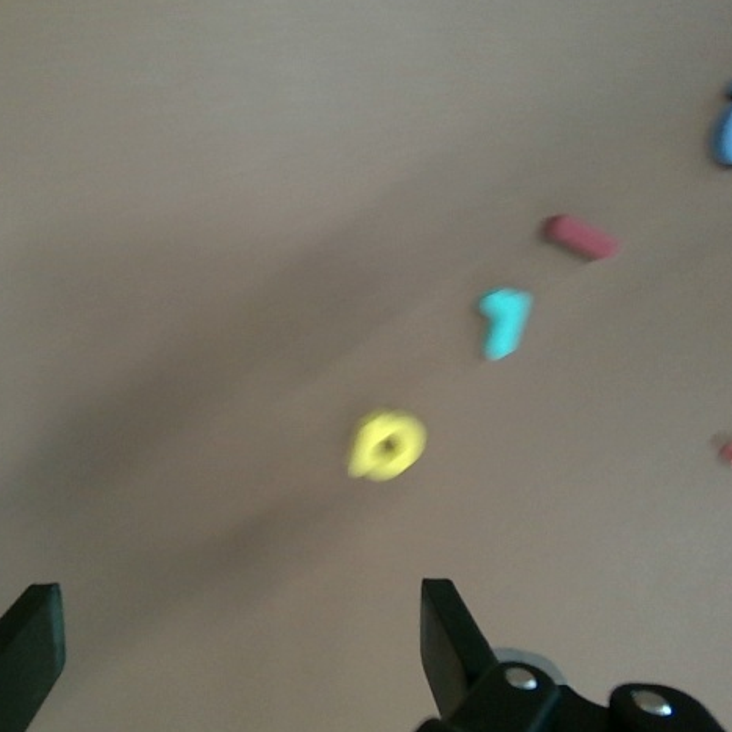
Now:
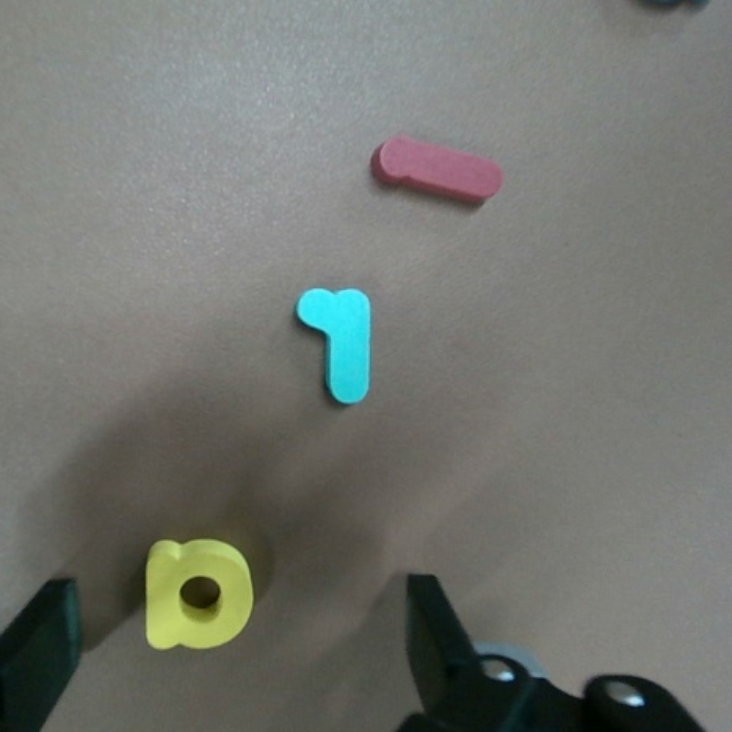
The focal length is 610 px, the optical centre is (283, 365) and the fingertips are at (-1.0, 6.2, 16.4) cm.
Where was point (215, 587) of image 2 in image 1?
[392, 445]
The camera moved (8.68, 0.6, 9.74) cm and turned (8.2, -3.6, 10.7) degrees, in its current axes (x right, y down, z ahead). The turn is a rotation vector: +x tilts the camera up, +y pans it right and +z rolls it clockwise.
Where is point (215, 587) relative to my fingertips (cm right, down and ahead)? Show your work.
Same point in image 1: (392, 445)
Lens distortion: small
With the camera's turn undone = (392, 445) rotated by (-8.2, 3.6, -10.7) degrees = (457, 511)
Parallax in x = 457 - 215 = 242 px
Pixels from centre = 457 - 283 = 174 px
Depth = (focal length * move right - pixels from centre * move ahead) / parallax = (610 * 8.68 - 174 * 9.74) / 242 = (5294.8 - 1694.76) / 242 = 3600.04 / 242 = 14.9 cm
Right of the camera = (x - centre x) * depth / focal length = (215 - 283) * 14.9 / 610 = -1.7 cm
Down from the camera = (y - centre y) * depth / focal length = (587 - 365) * 14.9 / 610 = 5.4 cm
From the fingertips = (right, down, depth) - fingertips = (-1.7, 5.4, 14.9) - (-1.0, 6.2, 16.4) = (-0.7, -0.8, -1.5) cm
Is that point where the fingertips would close? yes
